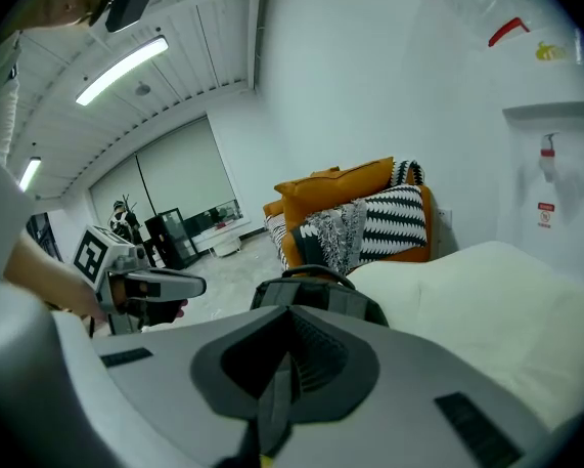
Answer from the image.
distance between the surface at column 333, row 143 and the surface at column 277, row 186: 0.97 m.
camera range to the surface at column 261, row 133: 2.63 m.
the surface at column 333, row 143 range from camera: 1.16 m.
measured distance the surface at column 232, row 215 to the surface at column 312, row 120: 2.32 m.
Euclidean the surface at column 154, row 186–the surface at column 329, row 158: 3.44 m.
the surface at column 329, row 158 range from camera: 1.30 m.
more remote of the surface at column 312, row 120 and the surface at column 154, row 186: The surface at column 154, row 186.
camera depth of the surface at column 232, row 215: 2.98 m.
